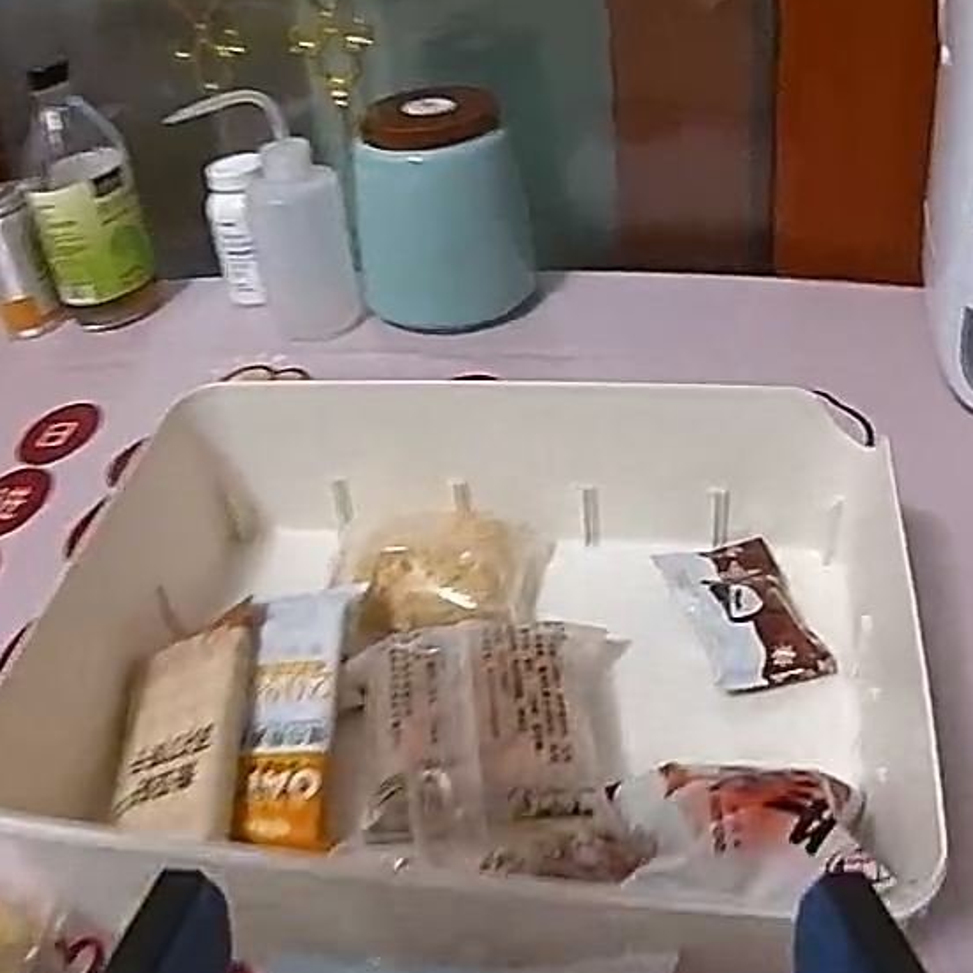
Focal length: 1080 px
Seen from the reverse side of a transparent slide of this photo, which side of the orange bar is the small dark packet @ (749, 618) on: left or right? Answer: left
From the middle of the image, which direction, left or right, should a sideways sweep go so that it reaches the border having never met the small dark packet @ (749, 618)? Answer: left
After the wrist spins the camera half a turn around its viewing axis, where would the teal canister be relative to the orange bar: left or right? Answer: left
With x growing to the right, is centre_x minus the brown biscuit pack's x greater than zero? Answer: yes
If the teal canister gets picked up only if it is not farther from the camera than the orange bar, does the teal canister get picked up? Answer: no
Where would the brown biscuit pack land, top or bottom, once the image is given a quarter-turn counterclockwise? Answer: bottom
